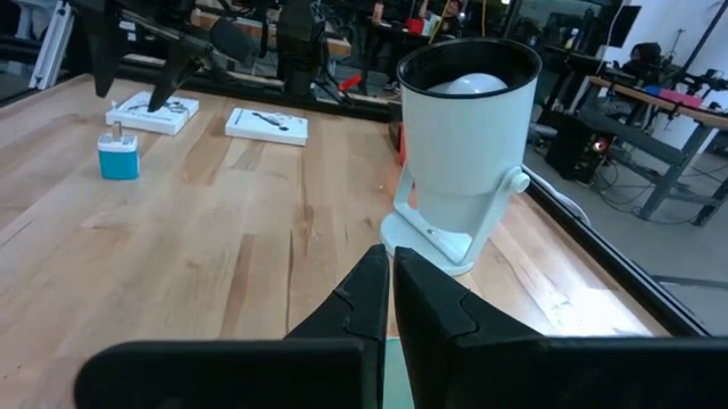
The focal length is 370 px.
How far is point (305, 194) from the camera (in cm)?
43.3
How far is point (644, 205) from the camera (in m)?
2.982
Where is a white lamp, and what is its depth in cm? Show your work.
Position in the image: (462, 143)
Endpoints: (407, 150), (521, 162)
Size in the image = √((521 - 407)² + (162 - 150)²) = 115 px
True size ≈ 9.5 cm
Distance from the camera = focal length · true size / size in the image = 370 · 9.5 / 115 = 30.6 cm
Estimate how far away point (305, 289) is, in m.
0.303
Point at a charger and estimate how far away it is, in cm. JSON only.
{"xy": [117, 158], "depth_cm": 36.8}
